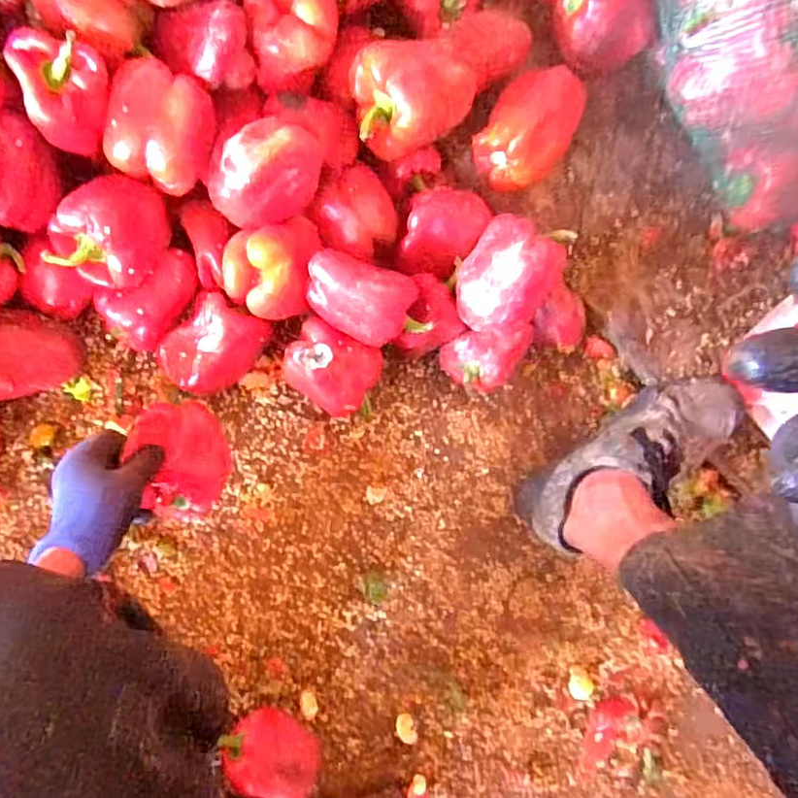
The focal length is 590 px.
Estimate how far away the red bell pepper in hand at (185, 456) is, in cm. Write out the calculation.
Endpoints: (186, 399), (186, 512)
Actual span ~ 11.8 cm
Span in the image = 512 - 399 = 113 px
Depth = focal length * actual span / span in the image = 590 * 11.8 / 113 = 61.6 cm
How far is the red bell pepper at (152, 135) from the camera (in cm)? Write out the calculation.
Endpoints: (109, 99), (212, 150)
Actual span ~ 11.0 cm
Span in the image = sqrt((212 - 109)**2 + (150 - 99)**2) = 115 px
Depth = focal length * actual span / span in the image = 590 * 11.0 / 115 = 56.4 cm
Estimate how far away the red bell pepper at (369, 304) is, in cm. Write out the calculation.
Endpoints: (308, 265), (415, 302)
Actual span ~ 11.4 cm
Span in the image = sqrt((415 - 308)**2 + (302 - 265)**2) = 113 px
Depth = focal length * actual span / span in the image = 590 * 11.4 / 113 = 59.5 cm
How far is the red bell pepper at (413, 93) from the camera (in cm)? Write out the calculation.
Endpoints: (349, 87), (477, 87)
Actual span ~ 12.8 cm
Span in the image = 477 - 349 = 128 px
Depth = focal length * actual span / span in the image = 590 * 12.8 / 128 = 59.0 cm
